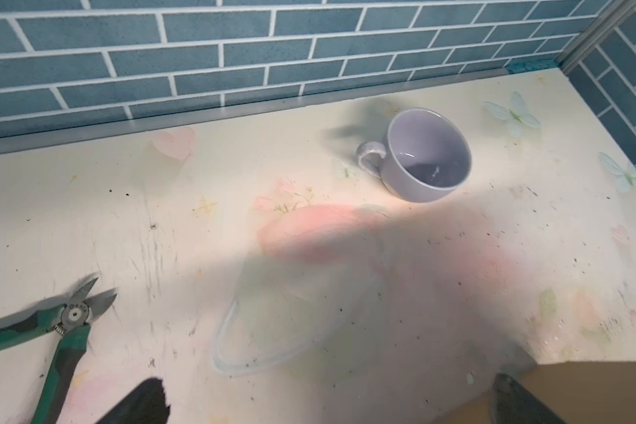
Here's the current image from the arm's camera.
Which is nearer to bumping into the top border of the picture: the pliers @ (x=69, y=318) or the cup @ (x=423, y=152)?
the cup
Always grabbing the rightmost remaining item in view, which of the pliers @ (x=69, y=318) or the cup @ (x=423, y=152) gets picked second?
the pliers
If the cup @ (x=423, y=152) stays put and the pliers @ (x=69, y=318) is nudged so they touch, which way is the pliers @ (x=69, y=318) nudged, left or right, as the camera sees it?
right
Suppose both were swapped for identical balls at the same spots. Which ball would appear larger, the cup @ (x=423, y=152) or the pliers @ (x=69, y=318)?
the pliers
